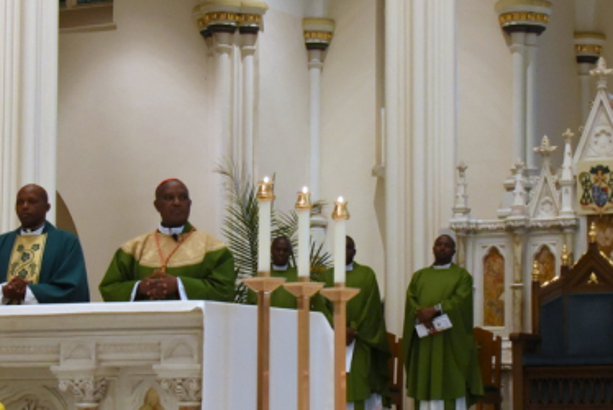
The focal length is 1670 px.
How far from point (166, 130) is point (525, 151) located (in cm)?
433

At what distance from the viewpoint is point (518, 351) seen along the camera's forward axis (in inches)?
545

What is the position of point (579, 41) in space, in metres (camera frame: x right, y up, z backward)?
(3.52, 2.10, -21.45)

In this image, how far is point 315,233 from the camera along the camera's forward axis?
18022mm

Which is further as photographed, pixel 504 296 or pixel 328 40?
pixel 328 40

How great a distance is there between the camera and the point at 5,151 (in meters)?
13.4

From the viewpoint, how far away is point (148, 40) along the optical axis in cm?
2036

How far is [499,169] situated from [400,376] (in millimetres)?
5885

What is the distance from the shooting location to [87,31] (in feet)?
68.5

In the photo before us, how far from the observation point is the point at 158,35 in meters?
20.3

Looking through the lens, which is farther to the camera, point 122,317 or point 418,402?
point 418,402

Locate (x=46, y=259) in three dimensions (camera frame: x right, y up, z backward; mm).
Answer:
(-1252, -266, -8086)

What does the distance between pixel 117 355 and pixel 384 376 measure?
7.36 m

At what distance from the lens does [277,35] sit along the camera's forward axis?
783 inches

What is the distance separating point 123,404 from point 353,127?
13180 mm

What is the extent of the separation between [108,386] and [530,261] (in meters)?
8.05

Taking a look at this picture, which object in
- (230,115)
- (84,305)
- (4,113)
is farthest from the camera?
(230,115)

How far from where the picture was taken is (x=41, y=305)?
7.22 meters

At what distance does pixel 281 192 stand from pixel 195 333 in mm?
12633

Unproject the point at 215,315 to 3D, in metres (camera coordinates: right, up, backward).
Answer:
(-0.38, -0.46, -7.00)

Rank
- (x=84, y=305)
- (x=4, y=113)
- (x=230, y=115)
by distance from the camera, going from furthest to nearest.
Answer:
1. (x=230, y=115)
2. (x=4, y=113)
3. (x=84, y=305)

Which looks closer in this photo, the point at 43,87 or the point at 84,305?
the point at 84,305

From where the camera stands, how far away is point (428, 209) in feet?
49.1
